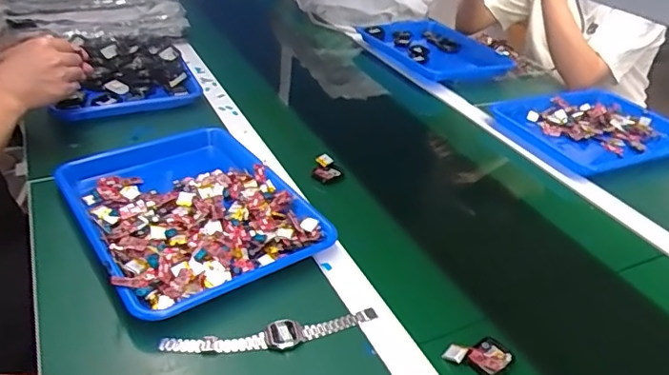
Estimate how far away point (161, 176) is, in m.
0.67
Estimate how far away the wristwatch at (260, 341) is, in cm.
54.3
